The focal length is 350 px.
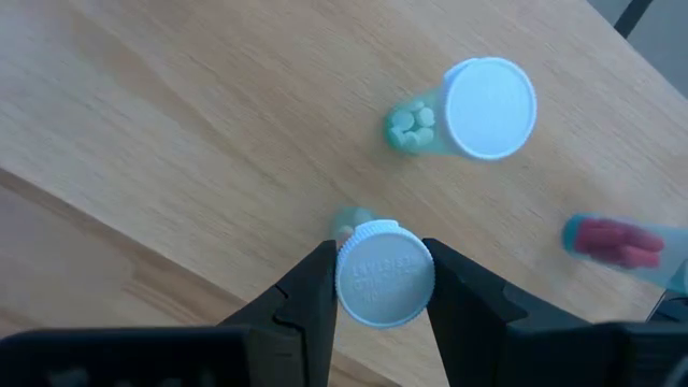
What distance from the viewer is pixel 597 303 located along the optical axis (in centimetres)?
17.9

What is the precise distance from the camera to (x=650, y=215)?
17.9cm

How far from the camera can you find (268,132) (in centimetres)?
13.8

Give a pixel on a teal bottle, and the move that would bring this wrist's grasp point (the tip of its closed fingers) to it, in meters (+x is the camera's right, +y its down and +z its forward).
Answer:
(385, 274), offset (-0.002, 0.002, -0.022)

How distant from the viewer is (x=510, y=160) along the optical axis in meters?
0.162

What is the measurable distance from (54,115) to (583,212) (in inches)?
9.02

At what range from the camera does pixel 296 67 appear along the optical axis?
0.139 metres

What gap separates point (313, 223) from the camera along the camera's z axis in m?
0.145

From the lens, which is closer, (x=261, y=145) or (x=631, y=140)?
(x=261, y=145)

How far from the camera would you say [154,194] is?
13.2cm

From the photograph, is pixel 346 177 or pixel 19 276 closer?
pixel 346 177

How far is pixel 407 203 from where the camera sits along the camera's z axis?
0.153 meters

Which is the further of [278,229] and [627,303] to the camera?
[627,303]

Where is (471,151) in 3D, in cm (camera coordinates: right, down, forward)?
(3.0, -1.1, 8.8)

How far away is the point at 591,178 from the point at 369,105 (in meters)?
0.117

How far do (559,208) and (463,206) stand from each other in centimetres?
5.1

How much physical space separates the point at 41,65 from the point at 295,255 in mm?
113

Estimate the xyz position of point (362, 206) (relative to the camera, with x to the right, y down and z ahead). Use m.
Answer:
(0.005, 0.006, 0.149)
